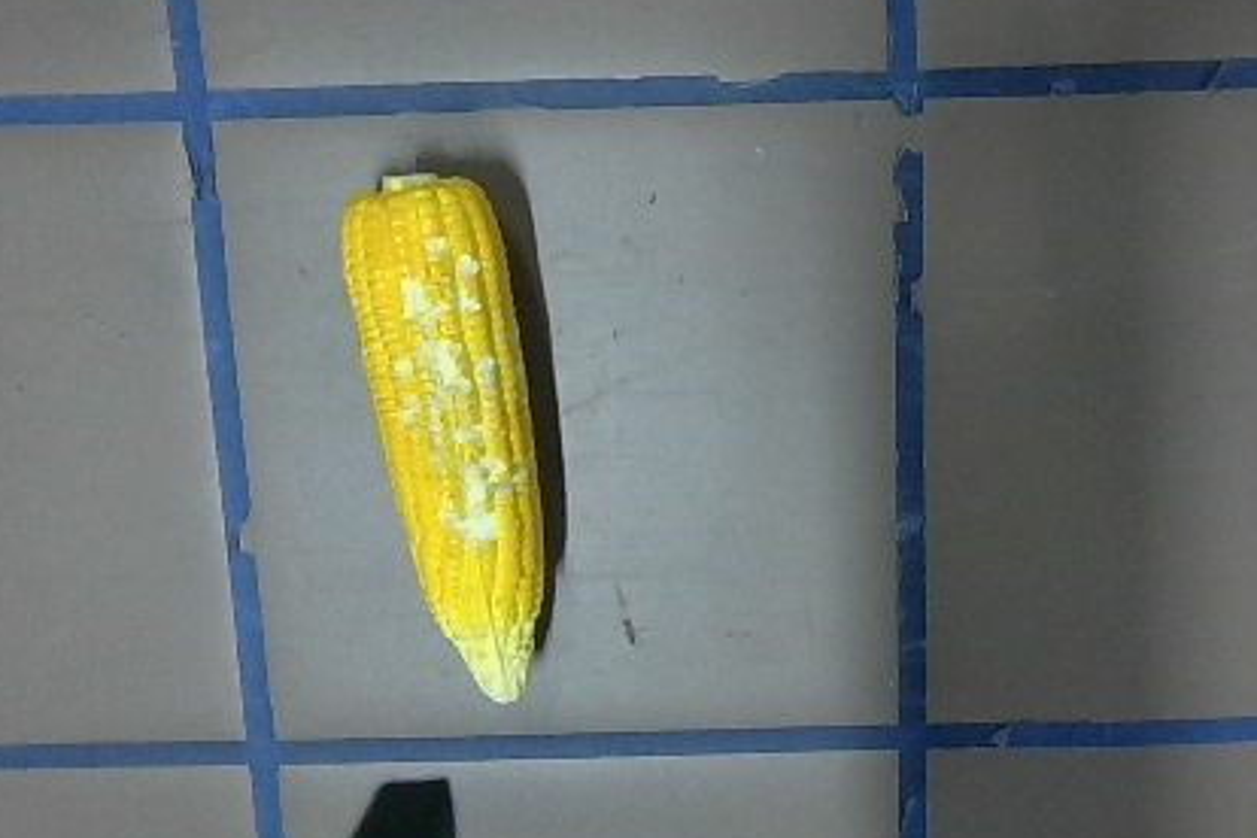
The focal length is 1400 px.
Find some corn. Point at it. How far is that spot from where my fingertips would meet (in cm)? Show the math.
Where the fingertips would meet: pixel (872, 806), depth ≈ 16.0 cm
Corn: pixel (429, 283), depth ≈ 44.8 cm
Ahead = object depth - fingertip depth = 44.8 - 16.0 = 28.8 cm
Right of the fingertips ≈ -12.0 cm
Down from the fingertips ≈ -6.2 cm
Total distance = sqrt(ahead^2 + right^2 + down^2) = sqrt(28.8^2 + (-12.0)^2 + (-6.2)^2) = 31.8 cm
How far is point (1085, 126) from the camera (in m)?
0.47
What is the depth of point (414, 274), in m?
0.45
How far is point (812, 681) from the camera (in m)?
0.52
